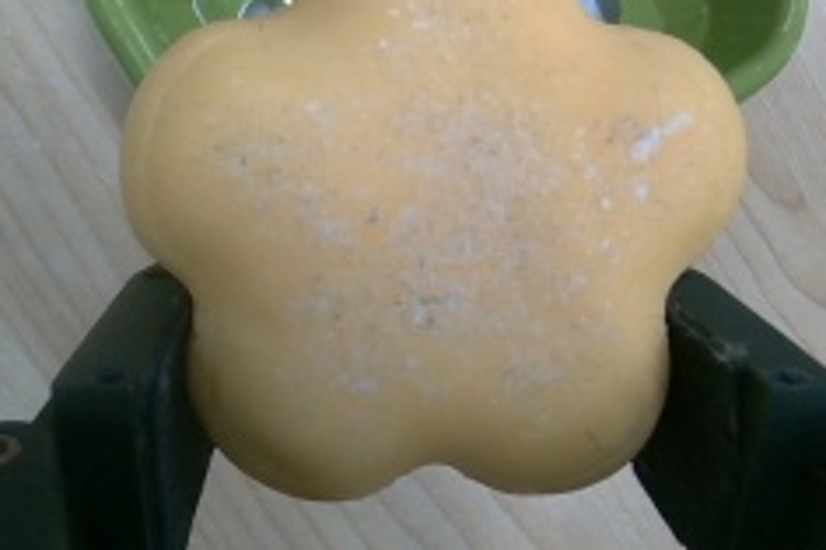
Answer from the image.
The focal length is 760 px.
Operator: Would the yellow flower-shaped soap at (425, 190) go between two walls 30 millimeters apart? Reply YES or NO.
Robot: NO
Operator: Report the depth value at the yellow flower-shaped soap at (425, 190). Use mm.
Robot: About 70 millimeters
